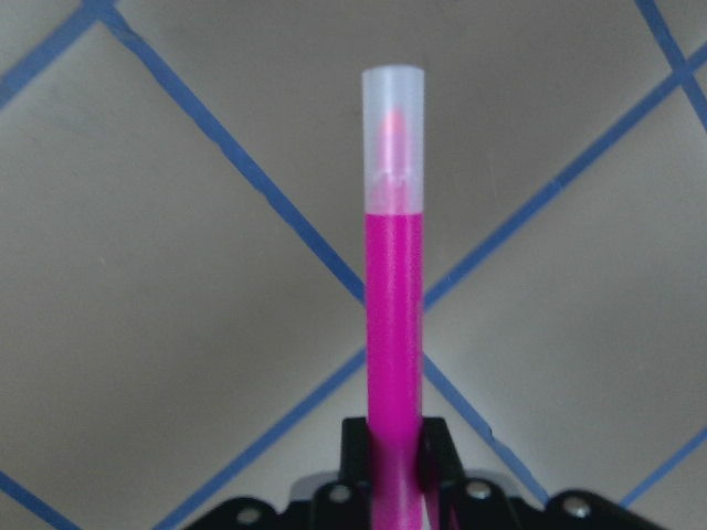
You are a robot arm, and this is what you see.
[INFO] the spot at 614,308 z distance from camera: 0.349 m
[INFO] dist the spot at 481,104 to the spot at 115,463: 0.311 m
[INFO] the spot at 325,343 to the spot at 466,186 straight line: 0.130 m
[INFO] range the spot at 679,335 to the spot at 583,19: 0.226 m
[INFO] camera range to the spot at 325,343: 0.321 m
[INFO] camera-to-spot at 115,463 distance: 0.319 m
